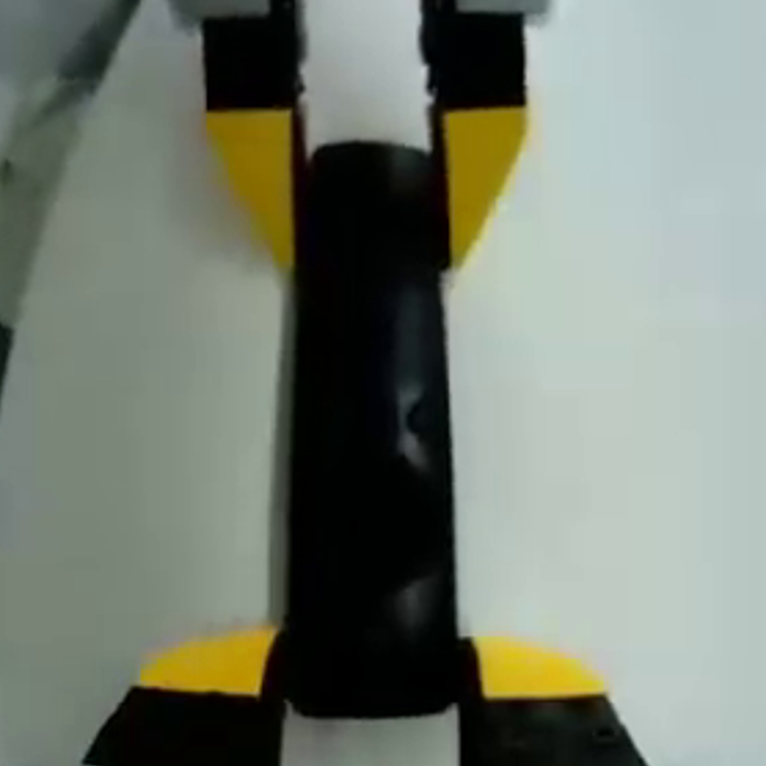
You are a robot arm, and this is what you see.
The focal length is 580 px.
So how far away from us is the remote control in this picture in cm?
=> 13.1 centimeters
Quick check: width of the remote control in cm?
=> 3.7 centimeters
